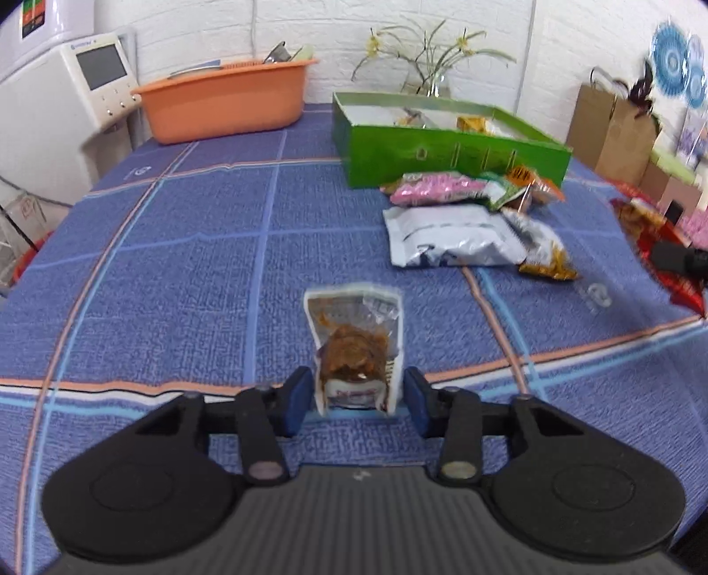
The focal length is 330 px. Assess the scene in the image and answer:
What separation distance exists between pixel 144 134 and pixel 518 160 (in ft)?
2.698

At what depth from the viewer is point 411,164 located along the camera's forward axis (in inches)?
12.68

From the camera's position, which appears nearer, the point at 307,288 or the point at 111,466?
the point at 111,466

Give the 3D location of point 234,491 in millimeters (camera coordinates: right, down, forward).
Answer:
(-25, 38, 52)

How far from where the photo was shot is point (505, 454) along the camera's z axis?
14.2 centimetres

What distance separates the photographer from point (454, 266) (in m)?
0.251

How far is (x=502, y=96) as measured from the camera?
0.699 metres

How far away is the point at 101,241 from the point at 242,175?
0.180 metres

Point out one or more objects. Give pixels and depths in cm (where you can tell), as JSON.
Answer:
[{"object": "screen", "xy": [101, 67]}, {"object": "orange plastic tub", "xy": [226, 109], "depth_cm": 42.9}, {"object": "blue checked tablecloth", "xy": [177, 266], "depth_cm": 23.4}, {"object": "silver-white bag", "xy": [452, 237], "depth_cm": 23.8}, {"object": "pink packet", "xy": [436, 188], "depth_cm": 26.3}, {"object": "open green box", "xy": [447, 148], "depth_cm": 31.2}]

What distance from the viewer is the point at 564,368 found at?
0.605 ft

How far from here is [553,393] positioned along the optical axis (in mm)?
171

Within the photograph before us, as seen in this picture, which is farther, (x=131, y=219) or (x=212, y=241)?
(x=131, y=219)

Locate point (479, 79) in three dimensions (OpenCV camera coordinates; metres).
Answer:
(0.288, -0.538, 0.666)

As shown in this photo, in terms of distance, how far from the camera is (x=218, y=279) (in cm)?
22.5

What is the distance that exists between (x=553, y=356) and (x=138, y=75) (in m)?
0.927

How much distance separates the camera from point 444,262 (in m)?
0.245

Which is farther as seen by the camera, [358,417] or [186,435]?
[358,417]

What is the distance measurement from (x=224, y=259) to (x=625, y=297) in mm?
358
